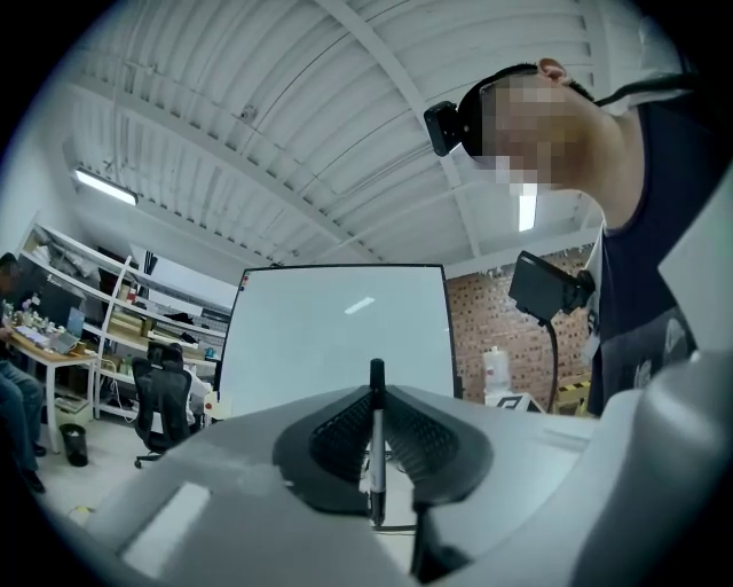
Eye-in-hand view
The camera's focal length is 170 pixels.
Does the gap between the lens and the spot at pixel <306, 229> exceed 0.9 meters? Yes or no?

yes

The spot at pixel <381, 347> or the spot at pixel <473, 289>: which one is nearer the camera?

the spot at pixel <381, 347>

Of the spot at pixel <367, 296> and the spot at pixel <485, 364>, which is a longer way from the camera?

the spot at pixel <485, 364>

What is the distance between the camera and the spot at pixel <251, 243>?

roughly 2.36 meters

